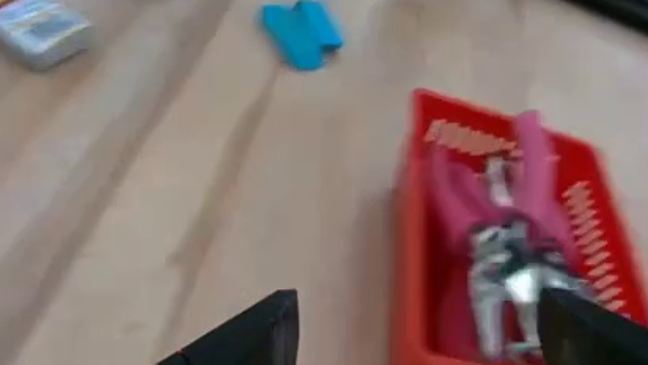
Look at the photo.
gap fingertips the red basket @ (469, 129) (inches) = 7.1
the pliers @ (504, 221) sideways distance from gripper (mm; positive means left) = -46
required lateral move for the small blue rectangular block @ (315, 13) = left
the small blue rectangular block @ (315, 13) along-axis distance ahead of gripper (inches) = 11.6
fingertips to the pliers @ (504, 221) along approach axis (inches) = 4.0
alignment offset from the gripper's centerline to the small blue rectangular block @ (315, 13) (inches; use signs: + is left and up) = [1.9, 2.6]
